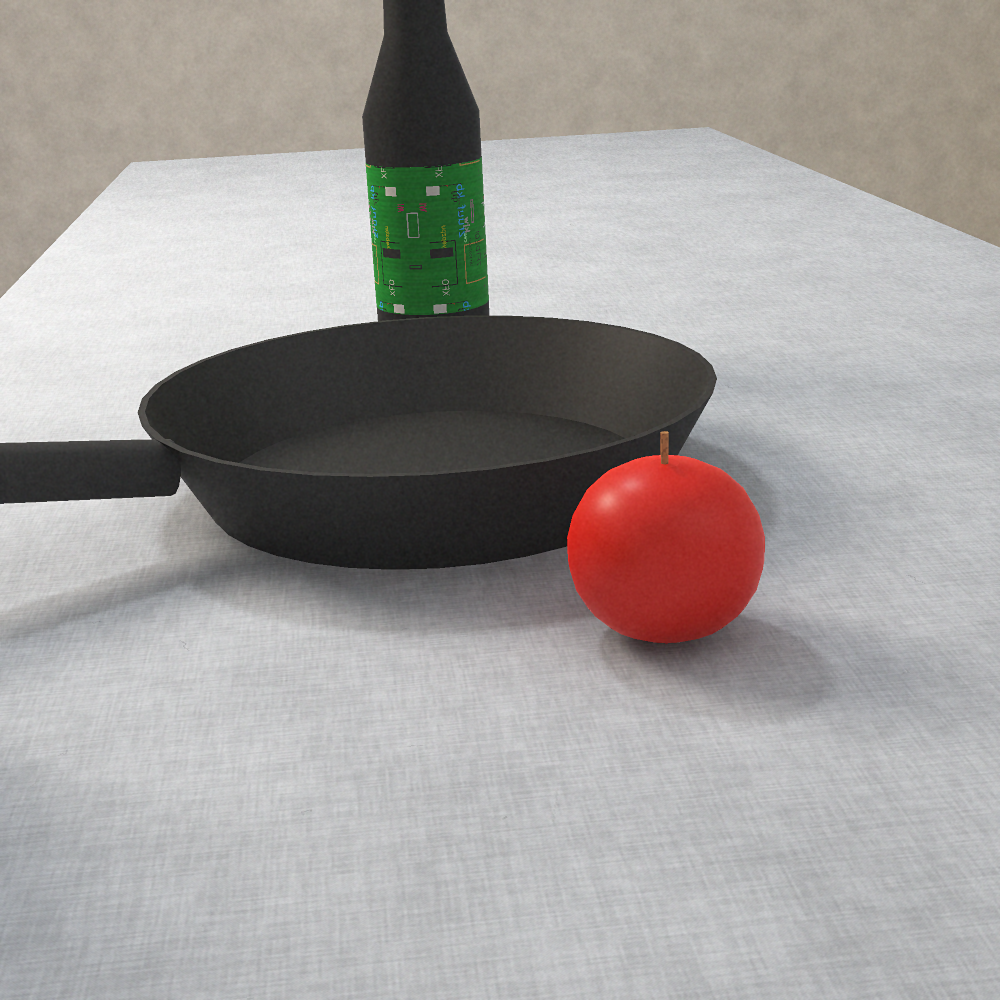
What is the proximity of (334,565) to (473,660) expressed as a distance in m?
0.099

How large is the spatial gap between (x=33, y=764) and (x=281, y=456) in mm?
264

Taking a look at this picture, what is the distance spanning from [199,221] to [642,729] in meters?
1.009

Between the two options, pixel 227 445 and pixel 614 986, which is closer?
pixel 614 986

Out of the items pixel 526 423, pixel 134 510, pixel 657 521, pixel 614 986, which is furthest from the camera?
pixel 526 423

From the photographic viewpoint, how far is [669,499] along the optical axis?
45.0 centimetres

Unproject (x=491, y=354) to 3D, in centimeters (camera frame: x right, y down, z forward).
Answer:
(-0.4, -7.1, 72.3)

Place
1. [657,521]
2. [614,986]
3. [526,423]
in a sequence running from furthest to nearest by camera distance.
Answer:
[526,423] → [657,521] → [614,986]

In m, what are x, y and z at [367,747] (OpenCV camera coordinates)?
(-0.038, 0.071, 0.423)

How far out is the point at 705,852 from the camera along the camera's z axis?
0.366 meters

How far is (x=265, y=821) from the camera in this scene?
389 millimetres

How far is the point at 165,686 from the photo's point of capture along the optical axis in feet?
1.527

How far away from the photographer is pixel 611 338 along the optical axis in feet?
2.278

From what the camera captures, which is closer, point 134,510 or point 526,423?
point 134,510

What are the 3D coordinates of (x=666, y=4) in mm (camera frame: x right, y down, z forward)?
(343, -1021, 3038)

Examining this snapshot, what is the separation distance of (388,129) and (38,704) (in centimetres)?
37.9

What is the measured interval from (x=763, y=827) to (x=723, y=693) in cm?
7.3

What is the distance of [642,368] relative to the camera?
0.674m

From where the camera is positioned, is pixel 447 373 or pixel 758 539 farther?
pixel 447 373

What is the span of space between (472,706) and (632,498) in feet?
0.263

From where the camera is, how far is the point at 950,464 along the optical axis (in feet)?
2.056

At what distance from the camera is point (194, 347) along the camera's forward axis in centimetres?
88.5

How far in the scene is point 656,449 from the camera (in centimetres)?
55.4
